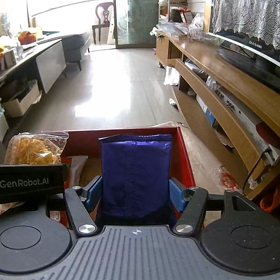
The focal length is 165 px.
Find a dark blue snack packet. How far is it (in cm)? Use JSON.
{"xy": [134, 176], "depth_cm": 12.5}
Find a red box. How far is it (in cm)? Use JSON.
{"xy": [185, 156], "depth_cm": 23.5}
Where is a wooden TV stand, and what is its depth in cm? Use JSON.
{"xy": [251, 94], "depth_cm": 31.1}
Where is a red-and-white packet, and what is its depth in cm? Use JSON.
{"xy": [77, 165], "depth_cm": 27.6}
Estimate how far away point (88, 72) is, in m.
1.442
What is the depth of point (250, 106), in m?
0.289
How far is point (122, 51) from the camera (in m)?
2.051
